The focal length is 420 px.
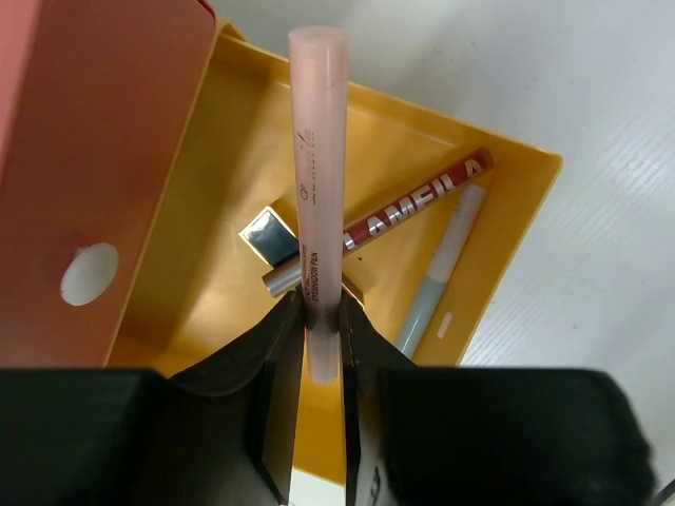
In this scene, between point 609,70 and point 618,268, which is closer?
point 609,70

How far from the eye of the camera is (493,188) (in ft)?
0.699

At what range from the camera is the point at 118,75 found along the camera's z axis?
110 mm

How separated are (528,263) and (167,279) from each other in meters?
0.243

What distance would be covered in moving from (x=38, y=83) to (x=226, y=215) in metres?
0.146

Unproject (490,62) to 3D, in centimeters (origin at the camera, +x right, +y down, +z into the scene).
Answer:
(10.2, -12.9, 27.3)

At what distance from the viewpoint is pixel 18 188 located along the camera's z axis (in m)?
0.097

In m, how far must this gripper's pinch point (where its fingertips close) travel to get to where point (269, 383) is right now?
0.073

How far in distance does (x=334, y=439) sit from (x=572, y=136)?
0.813 ft

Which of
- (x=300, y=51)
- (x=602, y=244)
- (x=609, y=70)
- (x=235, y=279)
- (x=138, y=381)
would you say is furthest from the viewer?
(x=602, y=244)

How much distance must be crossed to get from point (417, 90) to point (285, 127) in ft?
0.363

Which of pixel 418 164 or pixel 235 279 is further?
pixel 235 279

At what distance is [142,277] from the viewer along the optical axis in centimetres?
24.5

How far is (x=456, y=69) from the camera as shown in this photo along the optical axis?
0.276 m

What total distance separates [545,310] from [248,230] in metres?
0.222

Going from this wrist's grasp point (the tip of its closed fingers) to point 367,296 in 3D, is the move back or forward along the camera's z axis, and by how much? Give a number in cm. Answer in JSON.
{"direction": "forward", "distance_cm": 9.3}

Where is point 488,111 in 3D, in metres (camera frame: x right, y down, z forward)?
(0.102, -0.099, 0.279)

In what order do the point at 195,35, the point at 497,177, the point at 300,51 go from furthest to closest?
1. the point at 497,177
2. the point at 195,35
3. the point at 300,51

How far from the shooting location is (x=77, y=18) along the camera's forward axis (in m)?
0.091

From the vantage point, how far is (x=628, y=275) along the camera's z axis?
0.947 feet

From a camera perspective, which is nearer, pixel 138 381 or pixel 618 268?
pixel 138 381

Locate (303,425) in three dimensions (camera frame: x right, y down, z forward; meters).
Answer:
(-0.020, 0.098, 0.239)

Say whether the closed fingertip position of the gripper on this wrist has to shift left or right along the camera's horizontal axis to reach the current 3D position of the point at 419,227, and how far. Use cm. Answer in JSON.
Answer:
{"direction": "right", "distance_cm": 5.1}

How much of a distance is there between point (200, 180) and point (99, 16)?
0.449 ft

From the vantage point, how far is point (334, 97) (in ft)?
0.298

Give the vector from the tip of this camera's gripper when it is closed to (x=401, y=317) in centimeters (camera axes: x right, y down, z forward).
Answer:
(4.3, 1.9, 9.3)

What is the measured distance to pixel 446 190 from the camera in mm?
211
